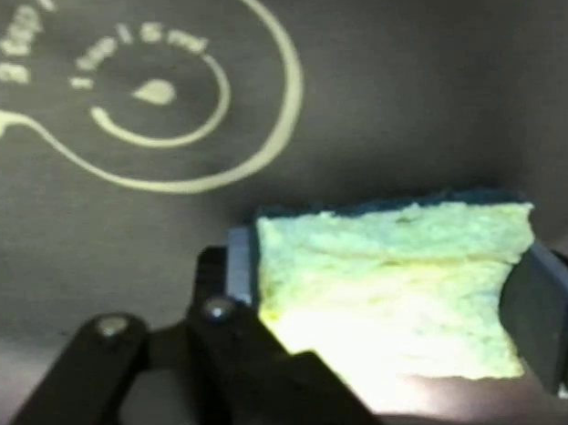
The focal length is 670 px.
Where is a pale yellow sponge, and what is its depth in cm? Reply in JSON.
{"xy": [381, 280], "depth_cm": 15.5}
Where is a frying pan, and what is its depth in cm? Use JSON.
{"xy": [539, 27], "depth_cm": 12.9}
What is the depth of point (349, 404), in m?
0.092
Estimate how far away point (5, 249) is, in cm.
17.3
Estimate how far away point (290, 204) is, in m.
0.161
